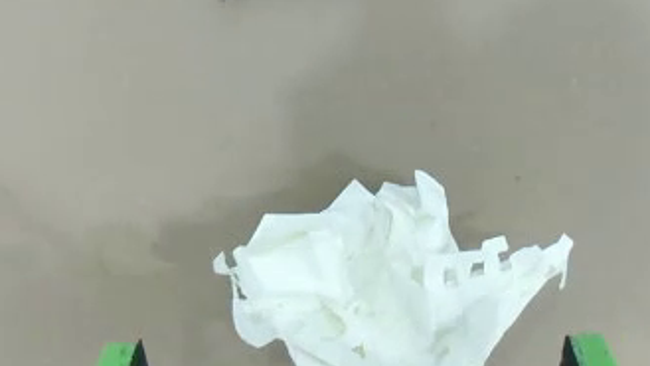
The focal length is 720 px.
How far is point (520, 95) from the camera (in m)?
0.177
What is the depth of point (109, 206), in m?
0.184
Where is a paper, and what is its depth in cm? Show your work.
Location: (388, 315)
Edges: (326, 210), (483, 364)
Apparent span = √((483 - 326)² + (364 - 210)²) = 220 px
Real span ≈ 5.2 cm
Distance from the camera = focal length × real span / apparent span = 720 × 5.2 / 220 = 17.0 cm
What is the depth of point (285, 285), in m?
0.157
